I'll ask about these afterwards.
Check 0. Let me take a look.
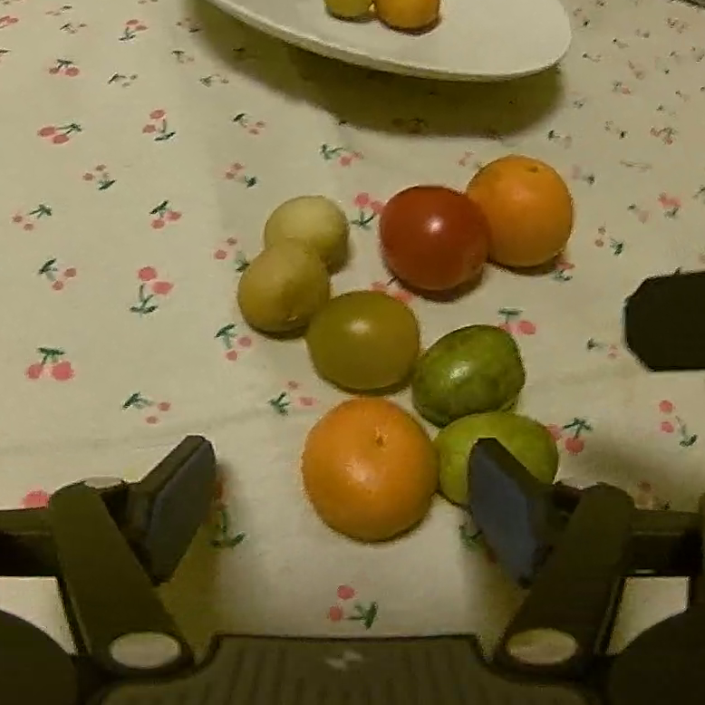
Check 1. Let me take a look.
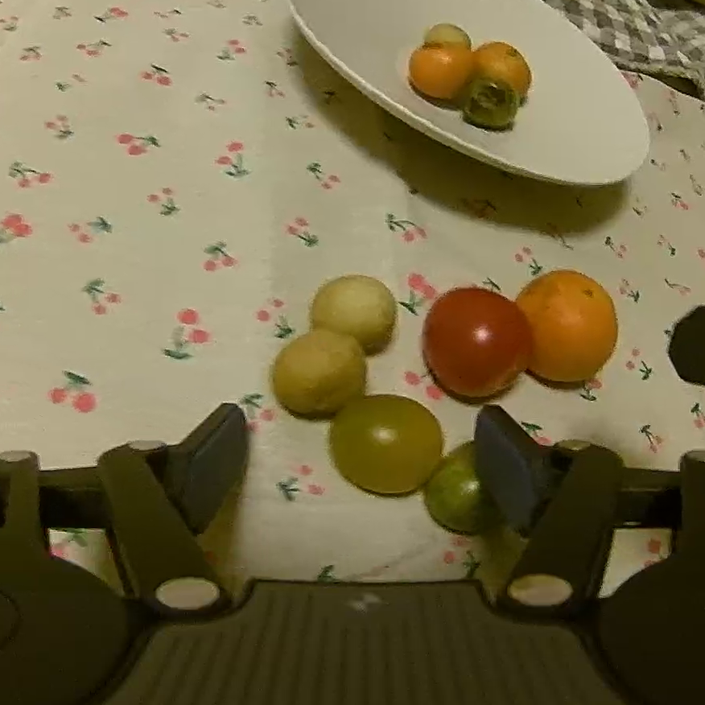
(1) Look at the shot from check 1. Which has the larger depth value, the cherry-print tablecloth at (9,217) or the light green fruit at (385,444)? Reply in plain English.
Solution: It's the cherry-print tablecloth.
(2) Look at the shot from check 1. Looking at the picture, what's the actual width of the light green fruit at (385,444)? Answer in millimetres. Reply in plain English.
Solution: Approximately 32 millimetres.
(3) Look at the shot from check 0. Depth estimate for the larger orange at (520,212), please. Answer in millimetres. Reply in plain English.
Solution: I'd say 224 millimetres.
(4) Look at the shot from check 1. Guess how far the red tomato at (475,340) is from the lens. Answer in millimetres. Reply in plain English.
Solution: Maybe 184 millimetres.
